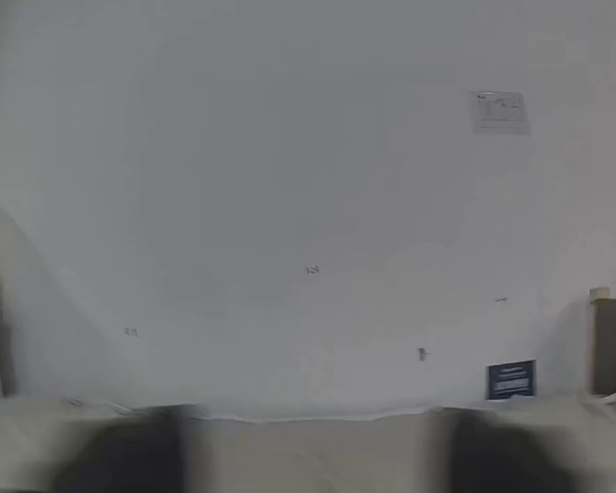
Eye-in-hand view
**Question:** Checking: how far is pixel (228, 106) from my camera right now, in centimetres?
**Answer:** 128.5cm or so.

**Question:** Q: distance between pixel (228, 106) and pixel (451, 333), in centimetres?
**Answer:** The distance is about 105.5cm.

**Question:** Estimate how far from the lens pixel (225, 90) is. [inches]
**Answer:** I'd say 50.8in.

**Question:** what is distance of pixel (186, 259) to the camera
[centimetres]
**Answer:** It's 125.8cm away.

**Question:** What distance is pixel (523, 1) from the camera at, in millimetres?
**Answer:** 1214mm from the camera.

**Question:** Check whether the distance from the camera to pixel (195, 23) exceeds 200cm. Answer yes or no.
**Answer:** no

